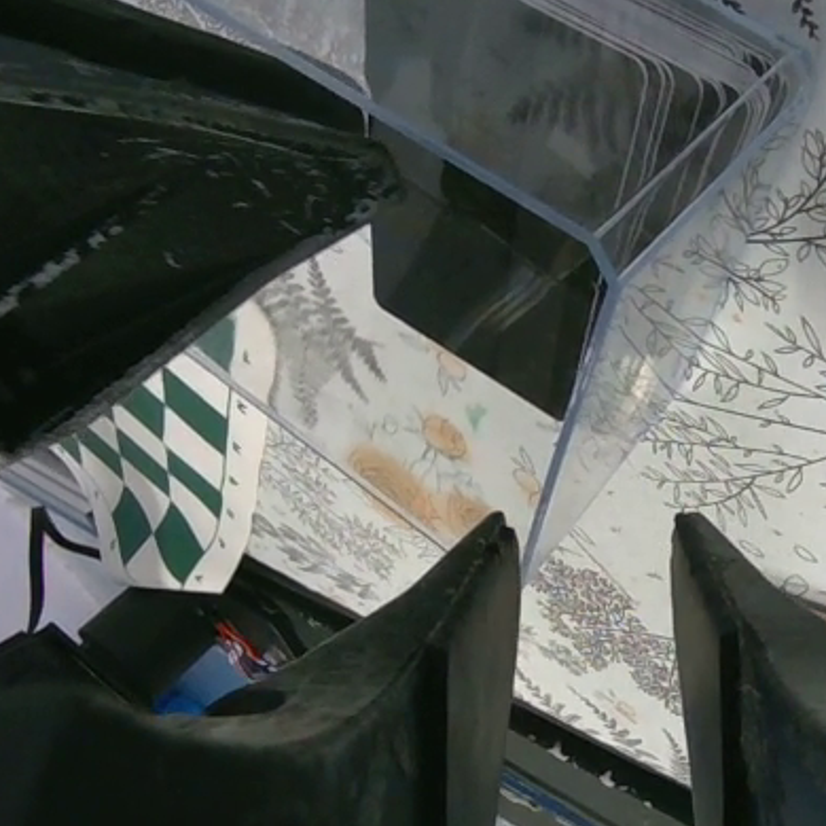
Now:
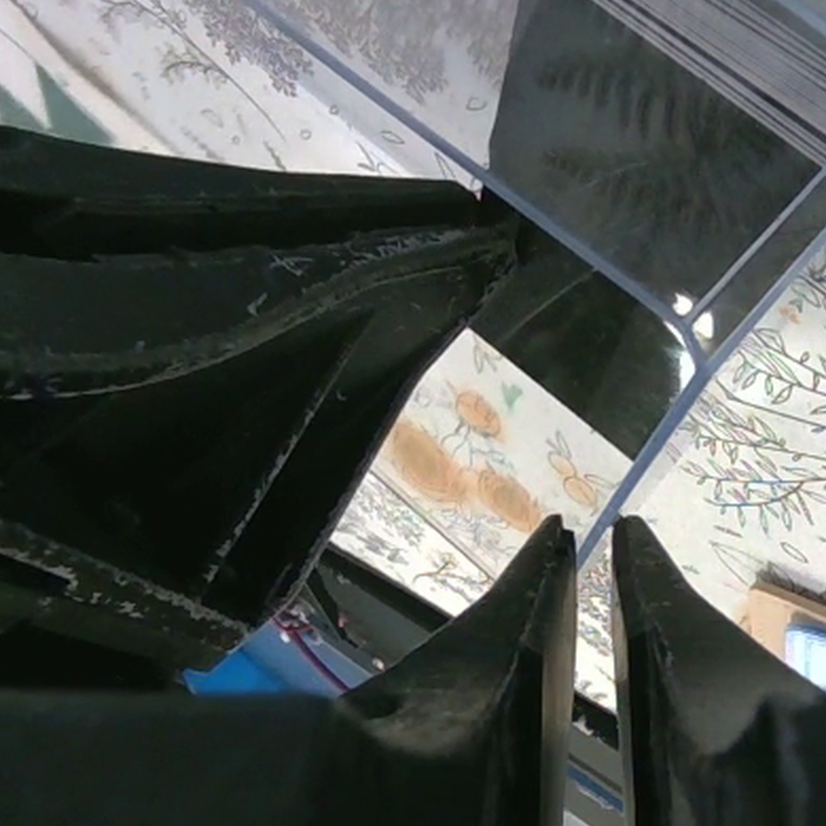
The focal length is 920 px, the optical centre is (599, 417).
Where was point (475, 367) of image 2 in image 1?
[440, 389]
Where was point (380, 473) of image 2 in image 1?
[344, 502]
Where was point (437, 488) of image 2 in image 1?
[407, 515]
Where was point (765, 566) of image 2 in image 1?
hidden
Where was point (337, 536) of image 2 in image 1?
[307, 577]
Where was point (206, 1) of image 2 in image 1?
hidden
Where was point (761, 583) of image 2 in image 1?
hidden
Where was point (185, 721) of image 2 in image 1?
on the gripper
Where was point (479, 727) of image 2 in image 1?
on the gripper
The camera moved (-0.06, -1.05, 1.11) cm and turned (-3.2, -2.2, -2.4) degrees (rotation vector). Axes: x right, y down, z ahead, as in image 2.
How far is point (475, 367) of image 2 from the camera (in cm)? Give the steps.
Same point in image 1: (440, 389)
Lens distortion: small
With the camera's turn undone = (440, 389) rotated by (3.2, 2.2, 2.4) degrees = (478, 332)
Shift in y = 332 - 367 = -35 px
Pixels from centre = 332 - 417 = -85 px
Depth = (focal length · move down - pixels from centre · move ahead) / shift = (920 · (-1.05) - (-85) · 1.11) / (-35) = (-966 - (-94.35)) / (-35) = -871.65 / (-35) = 24.9 cm
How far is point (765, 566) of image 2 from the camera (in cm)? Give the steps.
Same point in image 1: hidden, so can't triangulate
Depth ≈ 23.3 cm
